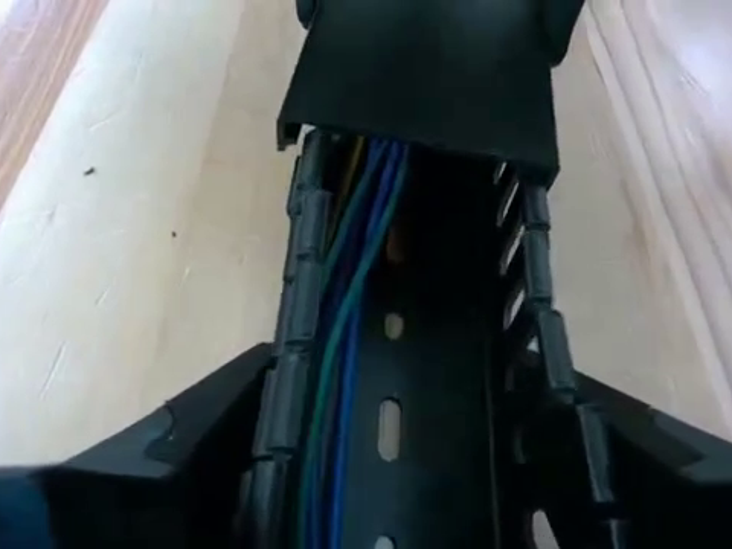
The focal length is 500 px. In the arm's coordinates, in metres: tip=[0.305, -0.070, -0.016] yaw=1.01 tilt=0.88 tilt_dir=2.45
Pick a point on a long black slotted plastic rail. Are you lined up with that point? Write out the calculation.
Long black slotted plastic rail: at (420, 380)
Going straight down, the gripper lands at: (393, 364)
Gap right in the image ≈ 0.005 m
Gap up in the image ≈ -0.005 m
Image right, in the arm's axes = (cos(yaw), sin(yaw)) = (cos(1.01), sin(1.01)) = (0.532, 0.847)
Image up, in the arm's axes = (-sin(yaw), cos(yaw)) = (-0.847, 0.532)
Move = gap right * image right + gap up * image up = 0.005 * (0.532, 0.847) + (-0.005) * (-0.847, 0.532) = (0.007, 0.002) m
New position = tip + move = (0.305, -0.070) + (0.007, 0.002) = (0.312, -0.068) m
Length of the move = sqrt(0.007^2 + 0.002^2) = 0.007 m
Lined up (within 0.02 m)? 0.007 < 0.02, so yes
